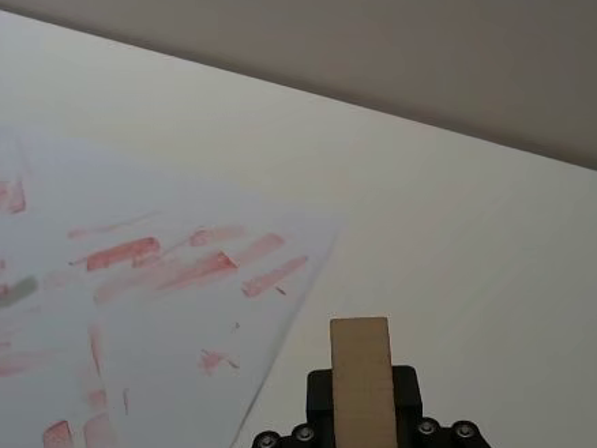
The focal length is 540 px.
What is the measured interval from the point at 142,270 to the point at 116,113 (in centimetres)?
14.7

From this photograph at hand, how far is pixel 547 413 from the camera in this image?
0.233 meters

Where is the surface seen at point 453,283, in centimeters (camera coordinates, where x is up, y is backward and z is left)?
(-3.2, -28.2, -8.3)

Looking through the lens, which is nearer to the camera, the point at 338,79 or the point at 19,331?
the point at 19,331

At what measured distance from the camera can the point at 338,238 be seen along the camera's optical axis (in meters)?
0.311

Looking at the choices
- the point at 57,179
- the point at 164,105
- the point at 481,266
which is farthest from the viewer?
the point at 164,105

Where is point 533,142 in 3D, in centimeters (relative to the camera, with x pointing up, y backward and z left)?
(5.3, -33.8, -15.3)

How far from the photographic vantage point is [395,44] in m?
0.350

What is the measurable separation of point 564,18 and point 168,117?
267 millimetres

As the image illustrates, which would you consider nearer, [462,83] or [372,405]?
[372,405]

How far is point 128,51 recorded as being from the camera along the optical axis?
46.2 centimetres

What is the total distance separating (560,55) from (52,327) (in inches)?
12.52

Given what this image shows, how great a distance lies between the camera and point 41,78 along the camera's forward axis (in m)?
0.444

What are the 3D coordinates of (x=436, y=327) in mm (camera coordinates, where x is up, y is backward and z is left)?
(-53, -268, -71)

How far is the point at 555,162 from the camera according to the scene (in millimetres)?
327

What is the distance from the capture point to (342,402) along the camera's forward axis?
0.151 meters

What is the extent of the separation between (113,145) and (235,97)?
9.4cm

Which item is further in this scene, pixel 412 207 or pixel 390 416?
pixel 412 207

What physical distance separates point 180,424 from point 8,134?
26.4cm

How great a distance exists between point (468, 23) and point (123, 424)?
0.939ft

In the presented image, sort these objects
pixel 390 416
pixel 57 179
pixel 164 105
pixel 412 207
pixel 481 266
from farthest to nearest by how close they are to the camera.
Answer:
pixel 164 105, pixel 57 179, pixel 412 207, pixel 481 266, pixel 390 416

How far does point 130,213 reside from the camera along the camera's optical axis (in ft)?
1.127

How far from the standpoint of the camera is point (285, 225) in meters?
0.322
